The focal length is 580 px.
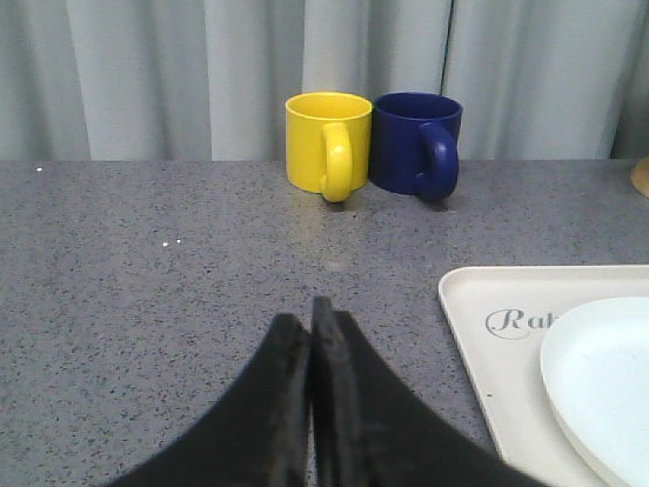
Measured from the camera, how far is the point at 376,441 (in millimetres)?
72

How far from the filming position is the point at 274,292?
0.441 metres

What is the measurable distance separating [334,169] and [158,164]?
0.233 metres

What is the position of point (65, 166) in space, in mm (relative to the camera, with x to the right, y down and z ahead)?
(-289, -86, 637)

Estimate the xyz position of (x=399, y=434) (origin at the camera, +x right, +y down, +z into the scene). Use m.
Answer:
(0.009, 0.024, 0.074)

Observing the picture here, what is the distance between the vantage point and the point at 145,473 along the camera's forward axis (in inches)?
2.54

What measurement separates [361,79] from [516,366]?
372 mm

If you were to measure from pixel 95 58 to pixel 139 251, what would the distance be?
241 mm

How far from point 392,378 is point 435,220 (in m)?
0.465

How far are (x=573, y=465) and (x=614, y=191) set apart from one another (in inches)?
14.99

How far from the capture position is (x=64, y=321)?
406 millimetres

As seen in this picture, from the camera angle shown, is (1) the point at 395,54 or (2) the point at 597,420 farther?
(1) the point at 395,54

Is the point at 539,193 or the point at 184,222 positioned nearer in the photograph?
the point at 184,222

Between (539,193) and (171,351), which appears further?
(539,193)

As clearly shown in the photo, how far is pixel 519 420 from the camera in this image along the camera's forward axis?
0.339 meters

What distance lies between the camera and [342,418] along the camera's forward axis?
0.282 feet

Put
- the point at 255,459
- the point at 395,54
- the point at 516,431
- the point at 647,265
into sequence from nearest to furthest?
1. the point at 255,459
2. the point at 516,431
3. the point at 647,265
4. the point at 395,54

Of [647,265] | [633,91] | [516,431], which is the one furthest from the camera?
[633,91]

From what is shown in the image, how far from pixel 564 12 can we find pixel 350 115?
241 mm

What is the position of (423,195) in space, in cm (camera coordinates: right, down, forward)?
(9.8, -4.7, 56.8)

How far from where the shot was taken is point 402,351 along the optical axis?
0.387m

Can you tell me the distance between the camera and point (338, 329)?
110 mm

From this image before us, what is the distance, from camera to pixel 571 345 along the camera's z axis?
1.256ft
